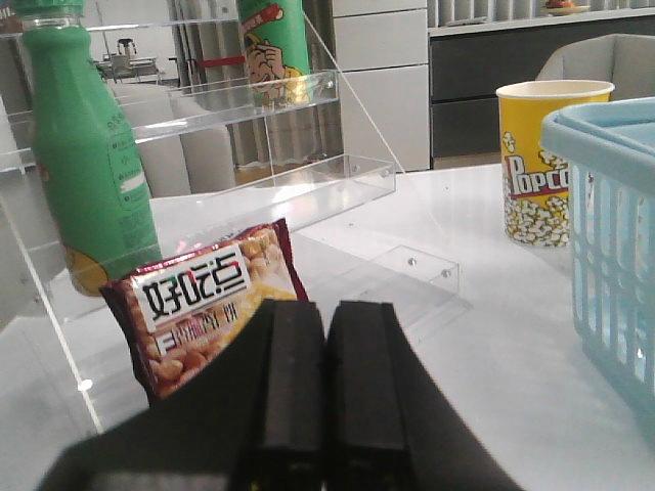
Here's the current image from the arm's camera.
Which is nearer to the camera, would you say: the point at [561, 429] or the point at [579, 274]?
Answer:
the point at [561, 429]
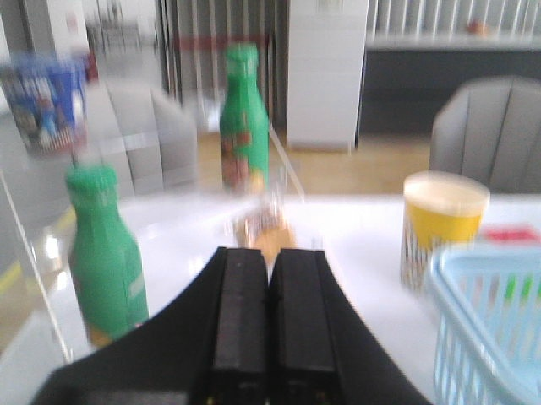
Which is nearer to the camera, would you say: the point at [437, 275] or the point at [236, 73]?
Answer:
the point at [437, 275]
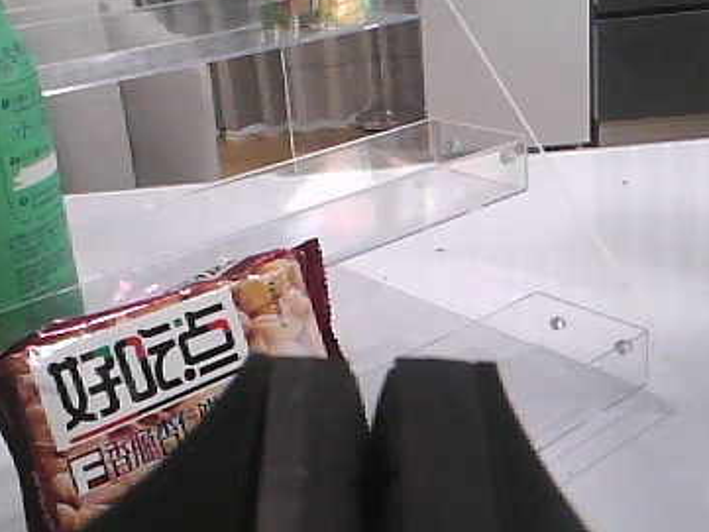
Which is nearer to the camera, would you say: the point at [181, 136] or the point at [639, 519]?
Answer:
the point at [639, 519]
